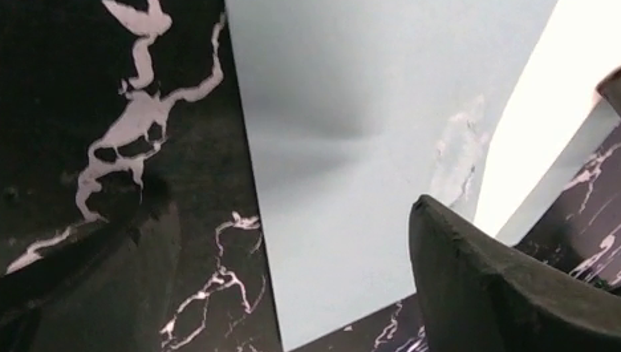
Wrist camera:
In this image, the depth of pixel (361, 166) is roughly 6.9 inches.
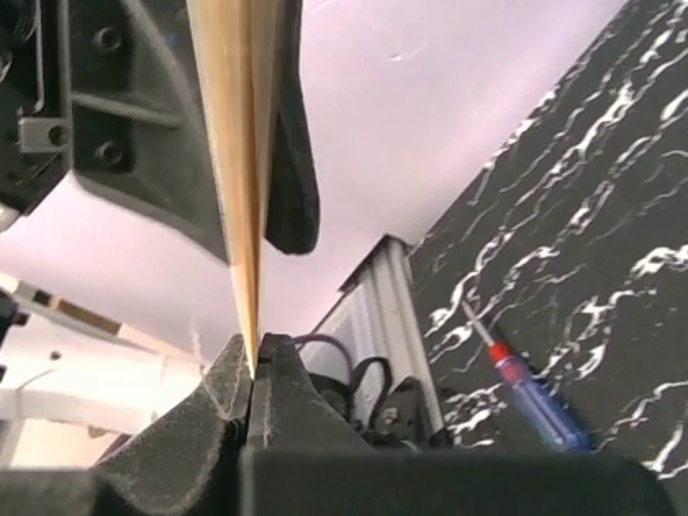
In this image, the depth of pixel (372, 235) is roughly 31.9 inches.
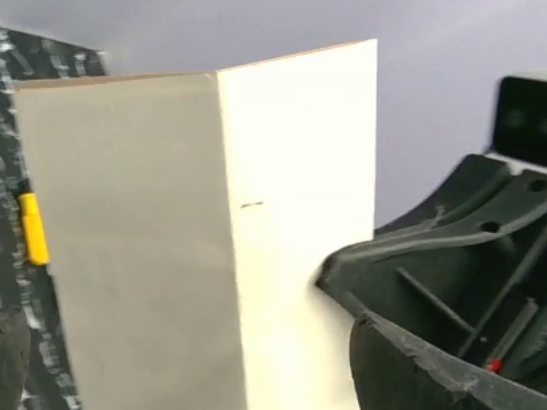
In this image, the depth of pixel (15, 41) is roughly 28.6 inches.
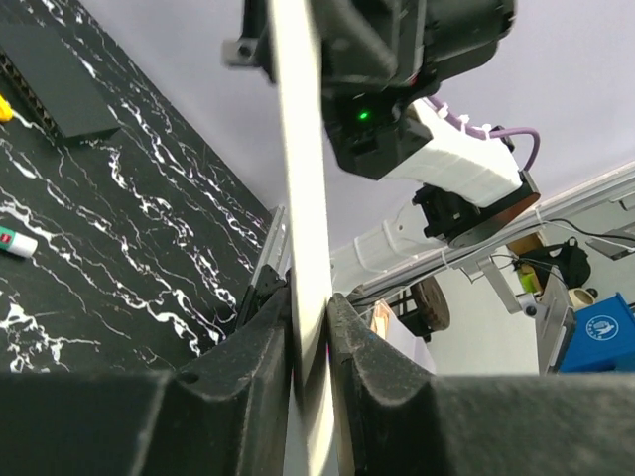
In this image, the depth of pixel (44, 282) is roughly 17.5 inches.
